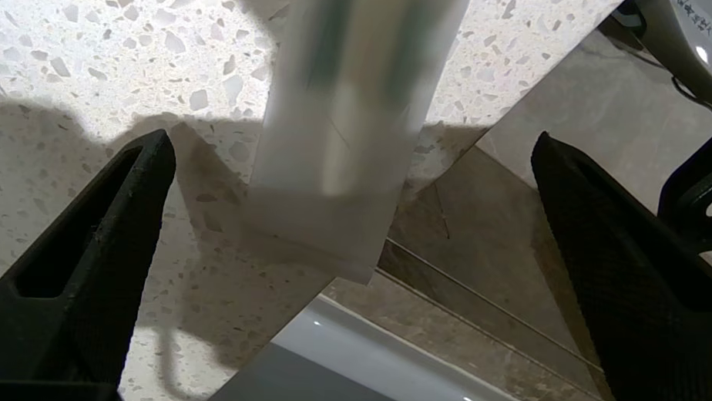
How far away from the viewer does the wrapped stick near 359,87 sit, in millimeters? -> 123 millimeters
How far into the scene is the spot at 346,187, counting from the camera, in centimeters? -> 14.0 centimeters
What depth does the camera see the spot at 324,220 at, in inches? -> 5.8 inches
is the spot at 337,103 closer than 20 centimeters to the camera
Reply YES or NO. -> YES
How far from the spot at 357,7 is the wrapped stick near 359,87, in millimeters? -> 19 millimeters
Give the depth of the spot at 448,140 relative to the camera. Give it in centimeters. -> 13.4 centimeters
